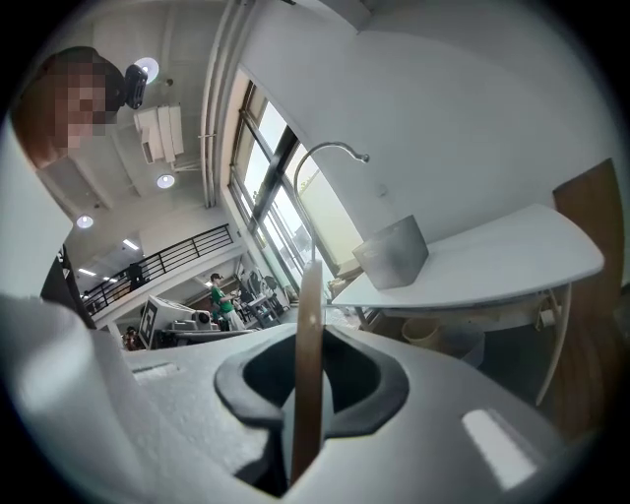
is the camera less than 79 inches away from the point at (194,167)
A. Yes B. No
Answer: B
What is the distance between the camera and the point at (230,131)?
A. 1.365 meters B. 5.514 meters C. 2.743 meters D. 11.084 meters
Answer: C
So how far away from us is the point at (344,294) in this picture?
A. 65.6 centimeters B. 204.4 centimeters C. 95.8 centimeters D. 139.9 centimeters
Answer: C
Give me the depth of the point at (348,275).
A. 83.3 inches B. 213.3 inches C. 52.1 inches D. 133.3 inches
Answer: C
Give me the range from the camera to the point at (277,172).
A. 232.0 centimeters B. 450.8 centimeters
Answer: A
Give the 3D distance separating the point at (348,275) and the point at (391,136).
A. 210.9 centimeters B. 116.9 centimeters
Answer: B
